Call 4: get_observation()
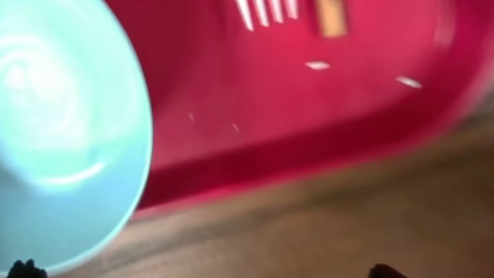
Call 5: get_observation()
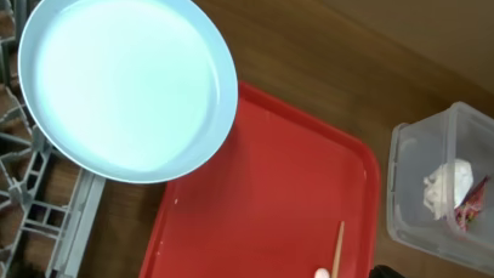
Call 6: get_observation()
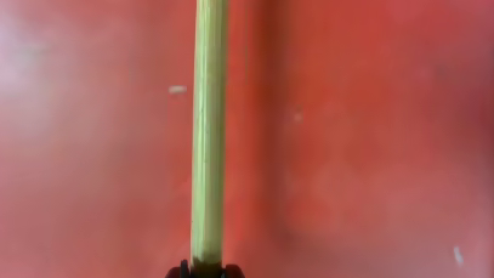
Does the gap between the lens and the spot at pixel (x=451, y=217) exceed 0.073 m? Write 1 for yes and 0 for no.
1
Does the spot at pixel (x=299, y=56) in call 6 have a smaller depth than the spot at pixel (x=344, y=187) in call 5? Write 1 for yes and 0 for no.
1
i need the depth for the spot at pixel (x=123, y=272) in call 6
0.122 m
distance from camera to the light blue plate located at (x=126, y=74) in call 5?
0.335 m
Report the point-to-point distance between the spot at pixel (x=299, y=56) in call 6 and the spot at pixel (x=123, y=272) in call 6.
0.086 m
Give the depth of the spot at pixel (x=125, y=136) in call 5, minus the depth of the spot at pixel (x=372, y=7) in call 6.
0.206 m
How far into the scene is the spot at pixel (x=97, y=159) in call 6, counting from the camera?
0.119 m
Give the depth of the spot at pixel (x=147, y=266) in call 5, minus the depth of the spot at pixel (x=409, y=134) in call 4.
0.237 m
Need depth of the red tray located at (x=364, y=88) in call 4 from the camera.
0.161 m
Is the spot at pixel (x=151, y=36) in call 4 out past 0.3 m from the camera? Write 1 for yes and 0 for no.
0
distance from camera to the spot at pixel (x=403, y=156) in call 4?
0.176 m
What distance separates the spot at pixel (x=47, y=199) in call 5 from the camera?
0.363 m
